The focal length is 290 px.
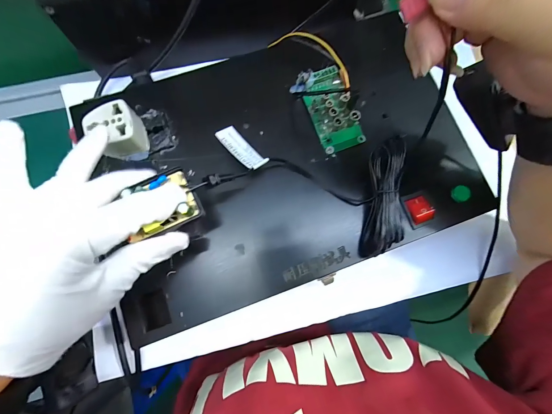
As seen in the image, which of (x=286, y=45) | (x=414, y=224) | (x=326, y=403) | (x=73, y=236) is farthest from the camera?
(x=286, y=45)

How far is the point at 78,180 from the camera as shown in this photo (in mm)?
187

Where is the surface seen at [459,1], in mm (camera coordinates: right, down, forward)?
(76, -85, 119)

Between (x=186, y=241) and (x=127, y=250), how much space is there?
3.8 centimetres

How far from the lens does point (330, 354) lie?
259mm

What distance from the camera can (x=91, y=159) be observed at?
0.635 feet

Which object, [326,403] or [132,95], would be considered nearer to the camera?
[326,403]

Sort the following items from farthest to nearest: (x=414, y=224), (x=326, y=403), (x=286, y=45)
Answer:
(x=286, y=45) > (x=414, y=224) > (x=326, y=403)

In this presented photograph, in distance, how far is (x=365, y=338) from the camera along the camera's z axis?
10.59 inches

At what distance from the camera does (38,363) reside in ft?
0.510

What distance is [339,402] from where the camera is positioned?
0.710 ft

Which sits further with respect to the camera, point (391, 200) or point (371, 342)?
point (371, 342)

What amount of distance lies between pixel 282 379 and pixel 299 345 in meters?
0.040

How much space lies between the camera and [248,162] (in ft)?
0.760

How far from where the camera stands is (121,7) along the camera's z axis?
0.256 metres

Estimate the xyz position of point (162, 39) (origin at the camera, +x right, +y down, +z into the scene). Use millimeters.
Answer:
(-116, -171, 294)

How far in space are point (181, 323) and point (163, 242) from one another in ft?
0.267

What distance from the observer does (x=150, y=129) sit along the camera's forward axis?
262 mm

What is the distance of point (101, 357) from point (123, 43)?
0.310 meters

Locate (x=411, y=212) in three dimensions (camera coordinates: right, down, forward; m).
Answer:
(0.122, 0.005, 0.258)

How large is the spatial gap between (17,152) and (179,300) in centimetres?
15.1

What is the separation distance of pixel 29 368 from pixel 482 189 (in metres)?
0.362
